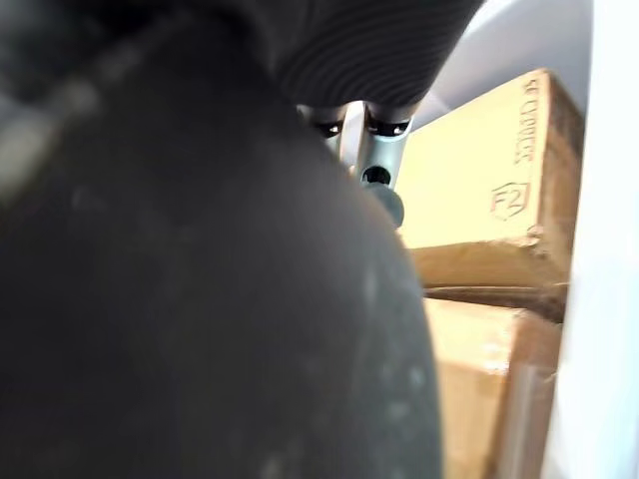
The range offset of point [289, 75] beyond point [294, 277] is 0.022 m.
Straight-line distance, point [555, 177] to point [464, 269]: 0.089 m.
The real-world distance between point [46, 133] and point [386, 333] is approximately 0.058 m.
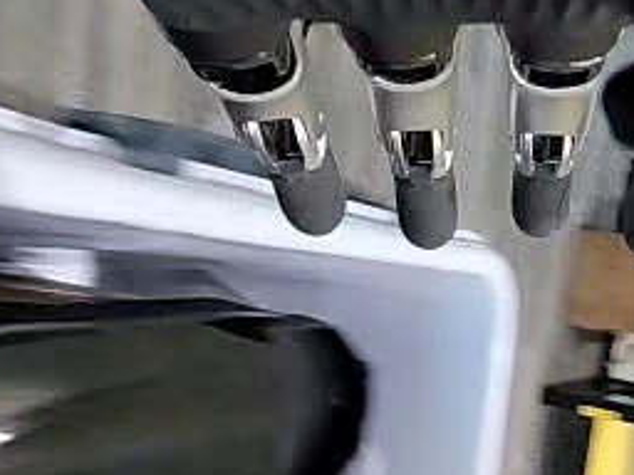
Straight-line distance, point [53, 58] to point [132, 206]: 0.531 m.
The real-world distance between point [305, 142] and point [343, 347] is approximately 0.265 m.
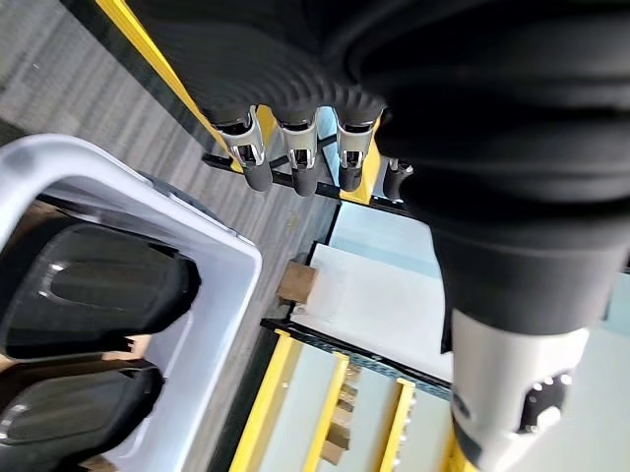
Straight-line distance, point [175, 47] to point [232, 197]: 1.101 m.
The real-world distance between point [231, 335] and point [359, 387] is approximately 1.266 m.
